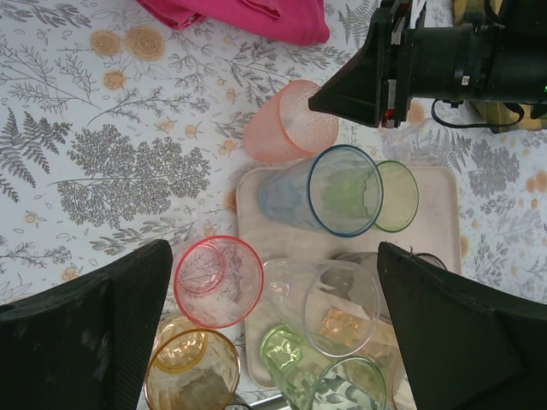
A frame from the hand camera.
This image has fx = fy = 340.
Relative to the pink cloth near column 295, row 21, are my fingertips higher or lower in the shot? In the shot, the fingertips appear lower than the pink cloth near column 295, row 21.
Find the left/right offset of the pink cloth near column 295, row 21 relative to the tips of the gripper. My estimate is 25 millimetres right.
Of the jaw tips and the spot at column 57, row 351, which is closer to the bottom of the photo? The spot at column 57, row 351 is closer to the bottom edge than the jaw tips.
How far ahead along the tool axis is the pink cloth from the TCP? 362 millimetres more.
